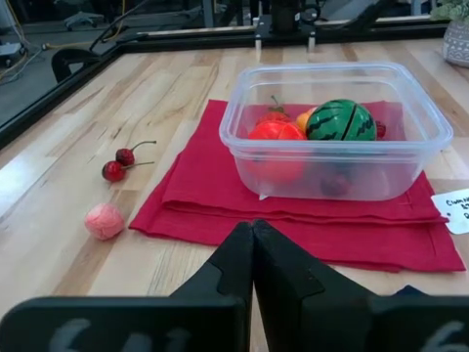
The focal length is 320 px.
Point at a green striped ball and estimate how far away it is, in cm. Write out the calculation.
Position in the image: (341, 119)
Endpoints: (309, 119), (373, 119)
Size in the image = 373 − 309 = 64 px
Actual size ≈ 5.4 cm
Depth = focal length × actual size / size in the image = 320 × 5.4 / 64 = 27.0 cm
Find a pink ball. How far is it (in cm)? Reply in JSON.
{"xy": [105, 220], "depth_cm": 26.0}
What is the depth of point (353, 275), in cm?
22.2
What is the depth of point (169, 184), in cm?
30.2
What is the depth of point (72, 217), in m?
0.297
